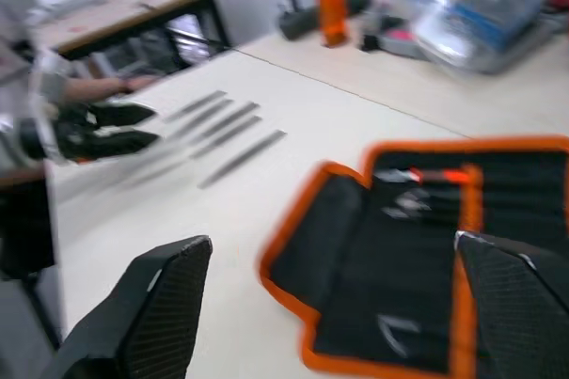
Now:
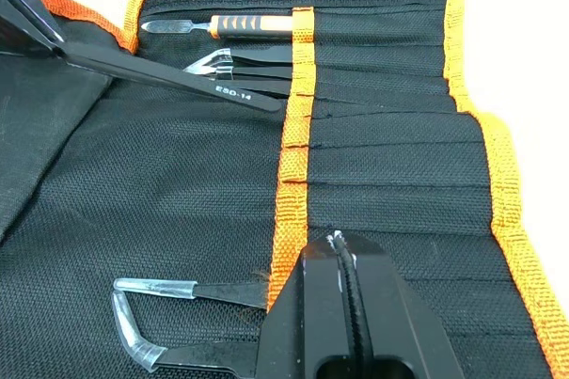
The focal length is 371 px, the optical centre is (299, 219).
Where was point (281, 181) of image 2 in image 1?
[459, 278]
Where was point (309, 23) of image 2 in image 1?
[479, 178]
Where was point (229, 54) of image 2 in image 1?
[427, 194]
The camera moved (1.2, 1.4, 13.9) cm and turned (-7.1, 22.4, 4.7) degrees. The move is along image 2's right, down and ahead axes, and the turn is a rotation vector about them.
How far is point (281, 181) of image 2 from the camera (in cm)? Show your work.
Same point in image 1: (459, 278)
Lens distortion: small
With the camera's turn undone = (459, 278) rotated by (7.1, -22.4, -4.7) degrees = (306, 222)
Parallax in y = 222 - 181 = 41 px
Pixels from centre = 222 - 219 = 3 px
Depth = (focal length * move down - pixels from centre * move ahead) / parallax = (371 * 1.4 - 3 * 13.9) / 41 = (519.4 - 41.7) / 41 = 477.7 / 41 = 11.7 cm
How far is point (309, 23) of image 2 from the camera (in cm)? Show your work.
Same point in image 1: (479, 178)
Lens distortion: small
With the camera's turn undone = (479, 178) rotated by (7.1, -22.4, -4.7) degrees = (318, 129)
Parallax in y = 129 - 23 = 106 px
Pixels from centre = 129 - 219 = -90 px
Depth = (focal length * move down - pixels from centre * move ahead) / parallax = (371 * 1.4 - (-90) * 13.9) / 106 = (519.4 - (-1251)) / 106 = 1770.4 / 106 = 16.7 cm
